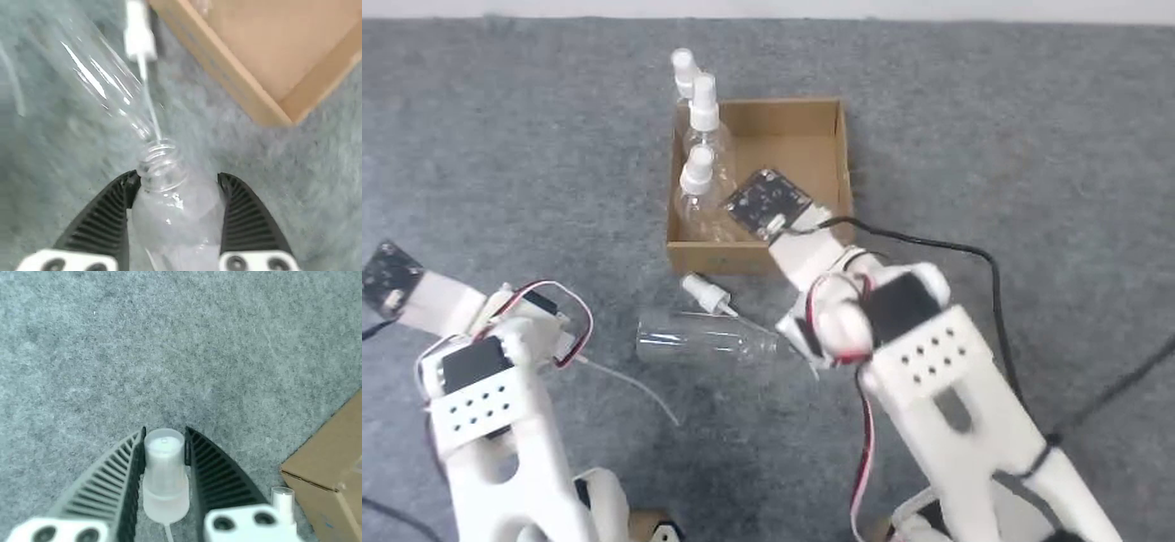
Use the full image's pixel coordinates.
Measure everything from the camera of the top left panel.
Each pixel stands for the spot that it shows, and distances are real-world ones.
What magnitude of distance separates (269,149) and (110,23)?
17.8 cm

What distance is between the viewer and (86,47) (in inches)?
8.55

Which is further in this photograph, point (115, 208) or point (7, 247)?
point (7, 247)

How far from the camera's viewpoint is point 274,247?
0.269ft

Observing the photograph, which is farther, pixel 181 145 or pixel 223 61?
pixel 181 145

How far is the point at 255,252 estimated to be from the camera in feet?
0.261

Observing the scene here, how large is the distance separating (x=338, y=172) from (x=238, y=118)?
0.363 ft

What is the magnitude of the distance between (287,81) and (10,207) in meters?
0.265

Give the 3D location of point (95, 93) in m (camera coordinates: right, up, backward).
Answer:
(-0.078, 0.036, -0.217)

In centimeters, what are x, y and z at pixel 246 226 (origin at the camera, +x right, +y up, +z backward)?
(2.2, -3.3, -9.3)

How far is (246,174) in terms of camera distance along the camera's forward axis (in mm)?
231

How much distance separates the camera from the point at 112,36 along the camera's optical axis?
217 millimetres

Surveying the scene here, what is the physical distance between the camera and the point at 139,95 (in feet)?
0.721

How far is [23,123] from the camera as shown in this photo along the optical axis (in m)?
0.210

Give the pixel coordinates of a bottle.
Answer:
[170,223]

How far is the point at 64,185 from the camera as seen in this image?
21.2 cm

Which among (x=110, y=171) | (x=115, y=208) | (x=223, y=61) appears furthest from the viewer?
(x=110, y=171)

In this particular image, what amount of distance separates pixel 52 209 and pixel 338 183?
0.843 feet
